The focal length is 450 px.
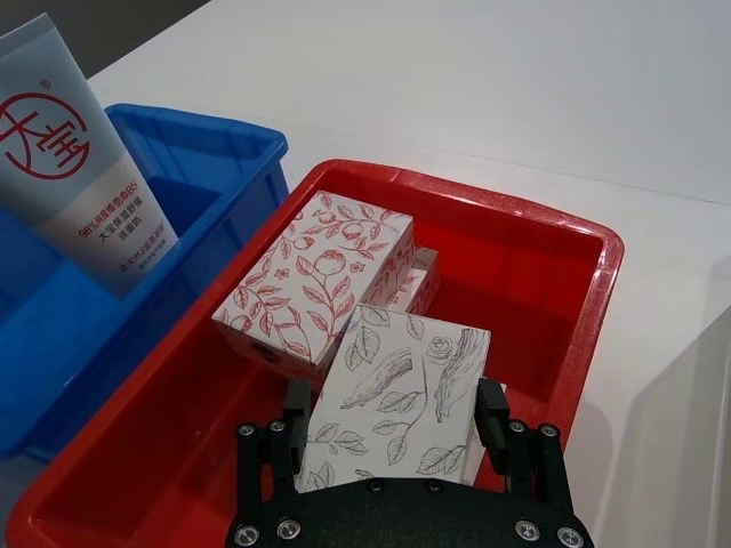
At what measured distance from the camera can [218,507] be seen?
259 mm

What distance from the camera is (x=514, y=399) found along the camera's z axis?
0.927ft

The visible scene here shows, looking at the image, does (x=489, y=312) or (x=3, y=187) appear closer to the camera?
(x=3, y=187)

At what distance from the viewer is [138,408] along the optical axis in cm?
22.7

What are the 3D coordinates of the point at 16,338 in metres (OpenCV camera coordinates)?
(-0.285, 0.050, 0.361)

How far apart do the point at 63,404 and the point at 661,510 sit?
1.027ft

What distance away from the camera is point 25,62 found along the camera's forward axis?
210 millimetres

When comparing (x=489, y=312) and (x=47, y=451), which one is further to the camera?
(x=489, y=312)

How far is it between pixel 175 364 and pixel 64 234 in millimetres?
108

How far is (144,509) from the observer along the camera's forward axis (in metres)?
0.253

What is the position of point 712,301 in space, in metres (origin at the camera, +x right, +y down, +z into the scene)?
(0.229, 0.017, 0.296)

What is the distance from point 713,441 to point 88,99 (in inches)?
15.41

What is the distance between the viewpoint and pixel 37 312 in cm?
37.2

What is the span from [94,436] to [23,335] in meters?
0.217

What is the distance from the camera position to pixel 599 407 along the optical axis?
0.871 ft

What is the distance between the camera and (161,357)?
0.769ft

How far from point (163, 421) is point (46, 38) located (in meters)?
0.201

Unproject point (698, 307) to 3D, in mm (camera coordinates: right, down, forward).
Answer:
(219, 20, 295)

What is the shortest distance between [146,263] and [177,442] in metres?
0.123

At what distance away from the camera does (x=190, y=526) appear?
0.255m
